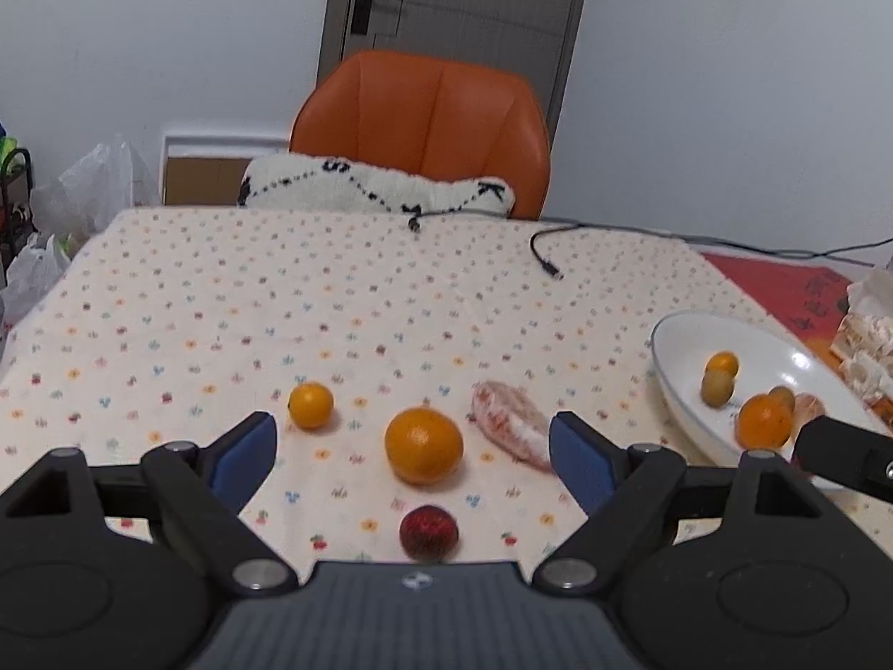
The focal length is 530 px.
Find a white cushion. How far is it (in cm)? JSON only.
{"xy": [379, 188], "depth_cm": 87.9}
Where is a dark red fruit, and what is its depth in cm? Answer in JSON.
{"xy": [429, 532], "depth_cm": 20.6}
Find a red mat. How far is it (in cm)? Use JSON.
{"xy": [795, 283], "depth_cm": 64.5}
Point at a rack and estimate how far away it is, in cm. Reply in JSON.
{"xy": [6, 178], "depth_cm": 124.1}
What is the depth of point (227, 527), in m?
0.070
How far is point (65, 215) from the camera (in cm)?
129.4
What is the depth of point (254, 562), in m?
0.062
